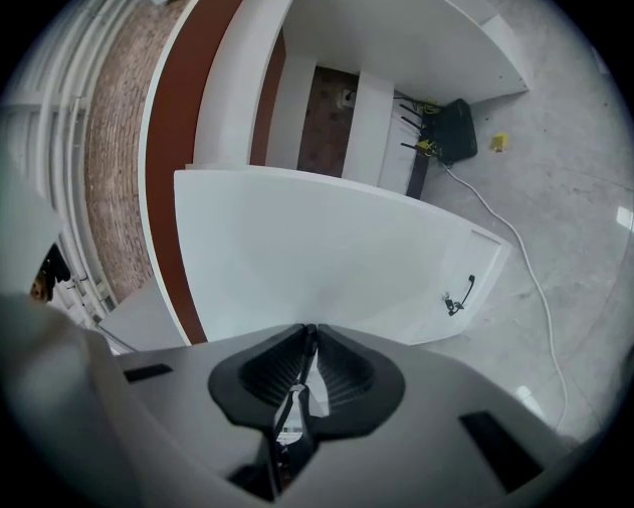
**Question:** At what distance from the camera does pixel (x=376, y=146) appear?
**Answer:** 48.1 centimetres

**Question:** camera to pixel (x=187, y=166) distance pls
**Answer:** 13.6 centimetres

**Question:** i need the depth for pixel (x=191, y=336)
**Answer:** 18.7 centimetres

